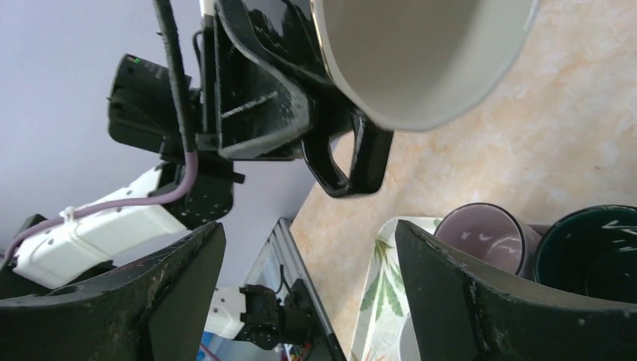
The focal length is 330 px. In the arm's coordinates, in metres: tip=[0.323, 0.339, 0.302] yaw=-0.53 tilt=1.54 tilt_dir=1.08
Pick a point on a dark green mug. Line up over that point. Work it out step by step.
Dark green mug: pixel (587, 248)
Spot straight below the gripper: (567, 322)
Offset right in the picture ≈ 0.050 m
Offset up in the picture ≈ 0.037 m
Picture right, in the arm's axes = (cos(yaw), sin(yaw)) = (cos(-0.53), sin(-0.53)) = (0.863, -0.506)
Picture up, in the arm's axes = (-sin(yaw), cos(yaw)) = (0.506, 0.863)
Move = offset right · picture right + offset up · picture up = 0.050 · (0.863, -0.506) + 0.037 · (0.506, 0.863) = (0.062, 0.007) m
Goal = tip + move = (0.323, 0.339) + (0.062, 0.007) = (0.385, 0.346) m
Length of the move = √(0.062² + 0.007²) = 0.062 m
Lined up to begin with (within 0.02 m)? 0.062 ≥ 0.02, so no
